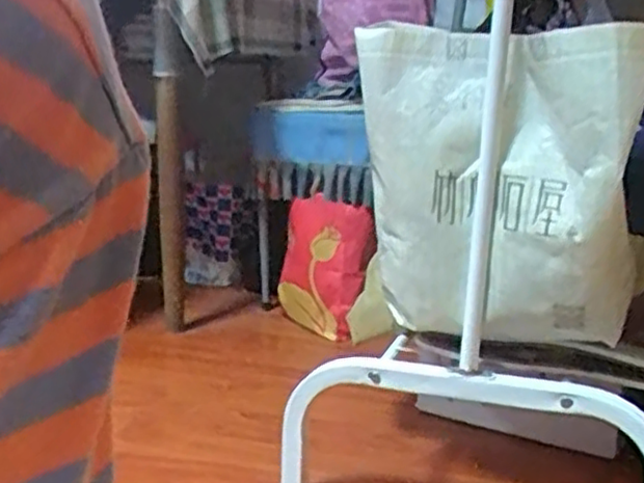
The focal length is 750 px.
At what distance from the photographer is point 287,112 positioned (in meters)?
1.383

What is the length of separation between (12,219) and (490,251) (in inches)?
23.98

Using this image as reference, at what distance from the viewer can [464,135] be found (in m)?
0.733

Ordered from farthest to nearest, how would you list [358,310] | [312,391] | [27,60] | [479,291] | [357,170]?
[357,170], [358,310], [312,391], [479,291], [27,60]

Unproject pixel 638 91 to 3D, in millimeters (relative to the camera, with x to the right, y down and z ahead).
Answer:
(262, -124, 619)

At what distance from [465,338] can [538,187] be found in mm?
174

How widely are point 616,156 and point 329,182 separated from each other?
78.1cm

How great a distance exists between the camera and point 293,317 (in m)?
1.454

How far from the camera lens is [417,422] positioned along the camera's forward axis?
105.5 cm

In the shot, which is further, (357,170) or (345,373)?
(357,170)

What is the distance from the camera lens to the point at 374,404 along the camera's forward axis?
43.34 inches

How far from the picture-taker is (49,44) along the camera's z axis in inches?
7.14

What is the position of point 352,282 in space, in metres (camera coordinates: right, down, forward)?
(0.055, 0.073, 1.349)

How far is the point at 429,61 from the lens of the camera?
0.752m

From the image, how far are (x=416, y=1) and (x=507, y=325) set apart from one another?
0.887 m

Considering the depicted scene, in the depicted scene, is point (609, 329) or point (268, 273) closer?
point (609, 329)

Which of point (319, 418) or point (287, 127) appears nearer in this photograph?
point (319, 418)

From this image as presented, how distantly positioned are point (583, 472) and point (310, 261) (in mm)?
630

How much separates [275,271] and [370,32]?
0.839 m

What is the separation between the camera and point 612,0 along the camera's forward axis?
48.78 inches

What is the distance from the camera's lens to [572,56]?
0.653m

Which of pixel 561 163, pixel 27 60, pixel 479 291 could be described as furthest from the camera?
pixel 479 291

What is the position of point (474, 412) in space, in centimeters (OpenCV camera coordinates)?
(20.6, 23.2, 101.2)
